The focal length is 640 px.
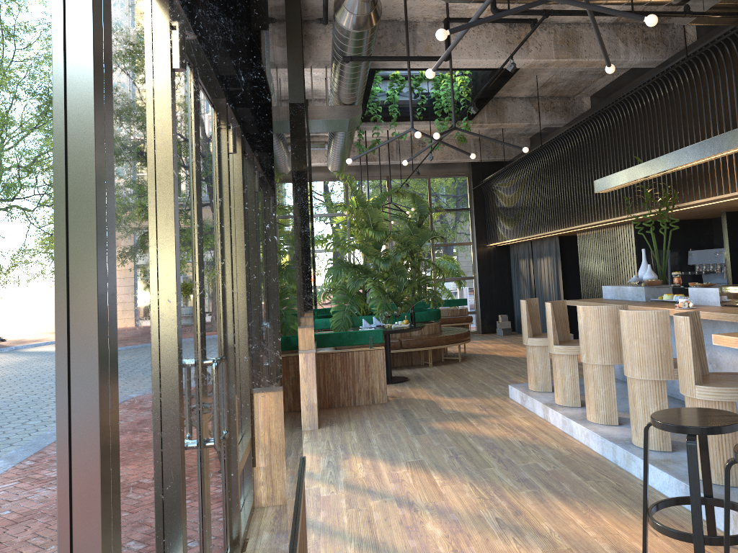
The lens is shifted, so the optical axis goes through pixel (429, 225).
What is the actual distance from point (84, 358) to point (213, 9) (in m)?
0.86

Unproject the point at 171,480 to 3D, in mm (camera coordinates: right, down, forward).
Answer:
(-583, 578, 1447)

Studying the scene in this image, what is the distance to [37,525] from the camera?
1.19 m

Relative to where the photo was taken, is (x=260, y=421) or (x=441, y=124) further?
(x=441, y=124)

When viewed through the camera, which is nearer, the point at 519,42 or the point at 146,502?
the point at 146,502

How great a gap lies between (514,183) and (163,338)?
11.6m

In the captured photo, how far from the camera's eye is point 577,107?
1134cm

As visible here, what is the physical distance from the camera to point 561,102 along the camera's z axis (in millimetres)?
11298

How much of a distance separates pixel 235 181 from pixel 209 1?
45cm

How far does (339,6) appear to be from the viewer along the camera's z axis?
5.19m

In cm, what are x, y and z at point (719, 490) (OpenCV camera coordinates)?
(163, 150, 361)

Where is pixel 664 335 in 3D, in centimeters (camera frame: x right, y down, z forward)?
(162, 76, 441)

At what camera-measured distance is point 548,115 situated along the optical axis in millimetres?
11235

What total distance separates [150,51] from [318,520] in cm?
325

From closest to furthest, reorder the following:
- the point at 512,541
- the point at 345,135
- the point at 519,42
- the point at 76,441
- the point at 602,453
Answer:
the point at 76,441
the point at 512,541
the point at 602,453
the point at 519,42
the point at 345,135

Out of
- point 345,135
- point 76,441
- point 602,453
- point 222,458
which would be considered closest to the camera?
point 76,441

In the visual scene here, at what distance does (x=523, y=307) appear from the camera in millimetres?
6918

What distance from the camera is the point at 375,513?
3967mm

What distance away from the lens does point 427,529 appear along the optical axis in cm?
366

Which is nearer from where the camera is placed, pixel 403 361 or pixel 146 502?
pixel 146 502

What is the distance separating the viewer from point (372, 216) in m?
11.0

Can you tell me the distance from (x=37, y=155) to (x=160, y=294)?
40 centimetres

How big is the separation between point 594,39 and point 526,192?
447 cm
